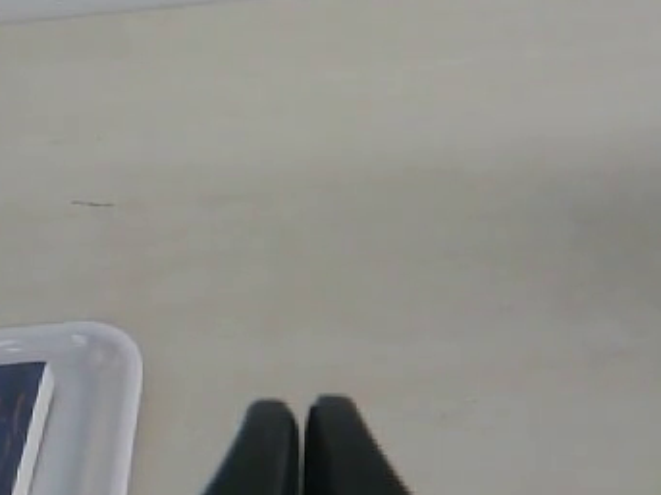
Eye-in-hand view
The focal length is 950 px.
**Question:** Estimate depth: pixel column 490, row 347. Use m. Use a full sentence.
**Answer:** In this image, the depth of pixel column 490, row 347 is roughly 0.372 m.

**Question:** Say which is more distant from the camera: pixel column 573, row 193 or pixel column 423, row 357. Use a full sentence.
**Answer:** Checking pixel column 573, row 193 against pixel column 423, row 357, the farther from the camera turns out to be pixel column 573, row 193.

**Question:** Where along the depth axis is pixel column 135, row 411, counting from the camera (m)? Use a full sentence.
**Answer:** Pixel column 135, row 411 lies at roughly 0.351 m from the camera.

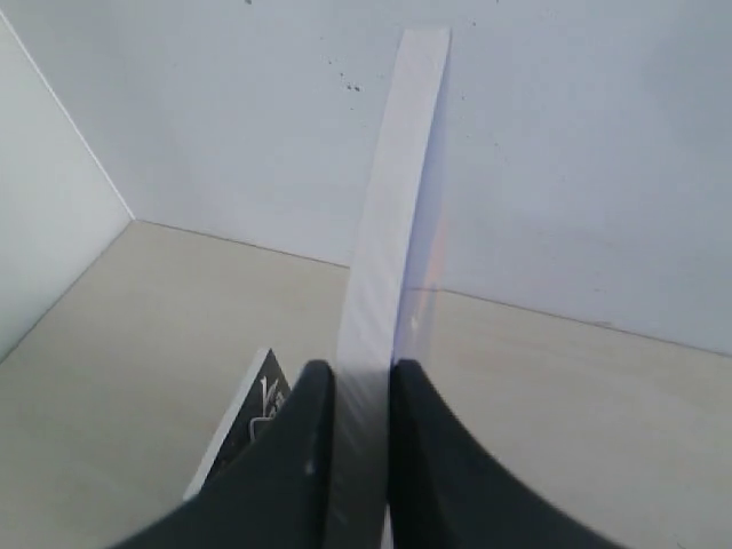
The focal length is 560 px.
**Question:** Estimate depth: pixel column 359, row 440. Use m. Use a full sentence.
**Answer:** In this image, the depth of pixel column 359, row 440 is roughly 0.101 m.

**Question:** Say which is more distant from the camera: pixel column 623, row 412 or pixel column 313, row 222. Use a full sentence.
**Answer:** Checking pixel column 623, row 412 against pixel column 313, row 222, the farther from the camera turns out to be pixel column 313, row 222.

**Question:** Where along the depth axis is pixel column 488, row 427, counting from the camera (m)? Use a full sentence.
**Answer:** Pixel column 488, row 427 lies at roughly 0.657 m from the camera.

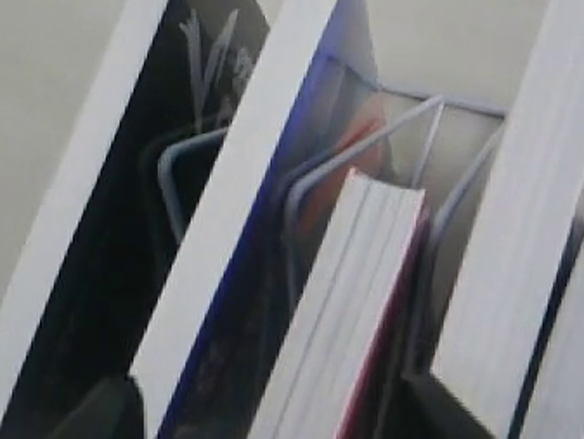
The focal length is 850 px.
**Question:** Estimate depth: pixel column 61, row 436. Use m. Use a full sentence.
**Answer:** In this image, the depth of pixel column 61, row 436 is roughly 0.096 m.

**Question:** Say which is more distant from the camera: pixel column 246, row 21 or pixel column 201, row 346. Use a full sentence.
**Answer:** Checking pixel column 246, row 21 against pixel column 201, row 346, the farther from the camera turns out to be pixel column 246, row 21.

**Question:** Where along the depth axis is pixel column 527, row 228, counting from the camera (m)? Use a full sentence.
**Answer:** Pixel column 527, row 228 lies at roughly 0.165 m from the camera.

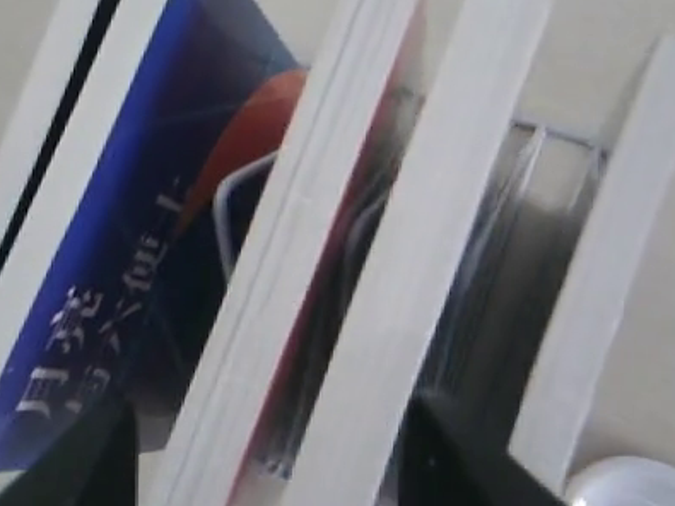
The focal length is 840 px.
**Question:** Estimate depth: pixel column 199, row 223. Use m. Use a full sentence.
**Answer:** In this image, the depth of pixel column 199, row 223 is roughly 0.252 m.

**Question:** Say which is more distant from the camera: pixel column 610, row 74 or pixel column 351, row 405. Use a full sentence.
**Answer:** Checking pixel column 610, row 74 against pixel column 351, row 405, the farther from the camera turns out to be pixel column 610, row 74.

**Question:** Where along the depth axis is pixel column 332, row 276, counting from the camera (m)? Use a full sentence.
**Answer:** Pixel column 332, row 276 lies at roughly 0.191 m from the camera.

